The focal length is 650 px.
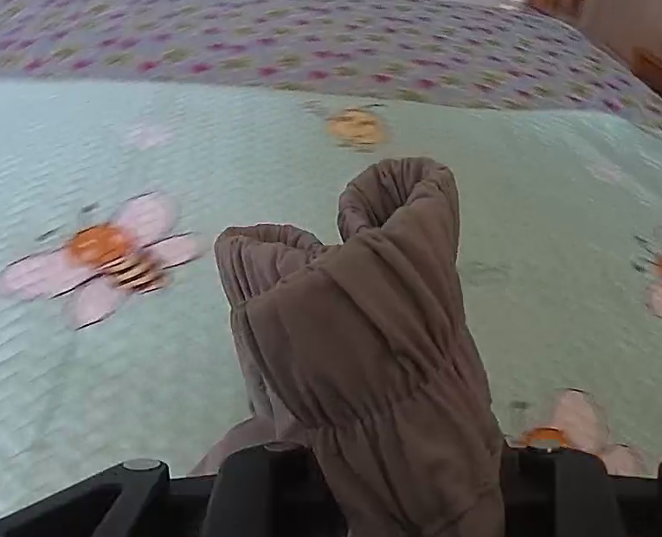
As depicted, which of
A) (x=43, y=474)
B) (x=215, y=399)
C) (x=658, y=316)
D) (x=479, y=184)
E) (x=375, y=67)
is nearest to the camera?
(x=43, y=474)

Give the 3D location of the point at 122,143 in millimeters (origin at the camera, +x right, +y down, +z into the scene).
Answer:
(-238, -140, 695)

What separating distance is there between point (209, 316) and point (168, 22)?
0.803m

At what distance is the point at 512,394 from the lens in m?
0.452

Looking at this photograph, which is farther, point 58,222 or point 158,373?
point 58,222

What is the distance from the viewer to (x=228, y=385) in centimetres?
43.3

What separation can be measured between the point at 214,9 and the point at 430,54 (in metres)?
0.441

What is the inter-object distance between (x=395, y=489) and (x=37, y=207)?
563mm

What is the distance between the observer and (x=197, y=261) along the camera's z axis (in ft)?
1.771

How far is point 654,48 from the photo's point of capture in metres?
2.394

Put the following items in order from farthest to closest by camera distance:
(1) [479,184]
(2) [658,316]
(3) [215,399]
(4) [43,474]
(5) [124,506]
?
1. (1) [479,184]
2. (2) [658,316]
3. (3) [215,399]
4. (4) [43,474]
5. (5) [124,506]

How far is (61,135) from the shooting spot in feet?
2.289

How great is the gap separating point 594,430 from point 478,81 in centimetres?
74.9

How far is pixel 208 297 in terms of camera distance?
19.88 inches

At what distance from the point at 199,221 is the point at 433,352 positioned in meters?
0.502

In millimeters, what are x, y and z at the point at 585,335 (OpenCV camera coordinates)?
(216, 58, 520)

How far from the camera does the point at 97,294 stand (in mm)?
488

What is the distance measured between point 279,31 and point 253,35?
0.203 ft

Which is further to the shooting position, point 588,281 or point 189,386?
point 588,281

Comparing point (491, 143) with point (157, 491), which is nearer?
point (157, 491)

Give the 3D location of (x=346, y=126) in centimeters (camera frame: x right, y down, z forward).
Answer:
(1.8, -17.8, 79.8)

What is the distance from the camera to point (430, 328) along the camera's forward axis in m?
0.109

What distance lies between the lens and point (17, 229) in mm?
543
